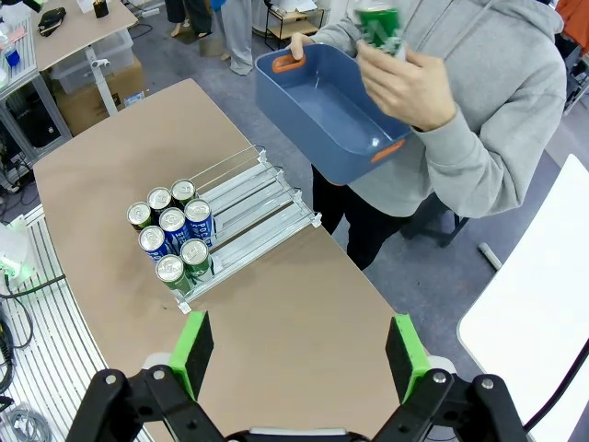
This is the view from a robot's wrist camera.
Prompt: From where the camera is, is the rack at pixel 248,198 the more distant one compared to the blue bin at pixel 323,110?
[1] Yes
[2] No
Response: [1]

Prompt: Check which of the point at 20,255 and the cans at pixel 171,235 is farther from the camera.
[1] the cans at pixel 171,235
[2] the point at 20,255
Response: [2]

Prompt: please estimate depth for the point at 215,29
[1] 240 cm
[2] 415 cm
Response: [1]

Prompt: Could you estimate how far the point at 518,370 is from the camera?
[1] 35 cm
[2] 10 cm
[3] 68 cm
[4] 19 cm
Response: [3]

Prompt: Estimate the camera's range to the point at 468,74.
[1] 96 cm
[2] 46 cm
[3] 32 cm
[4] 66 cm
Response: [2]

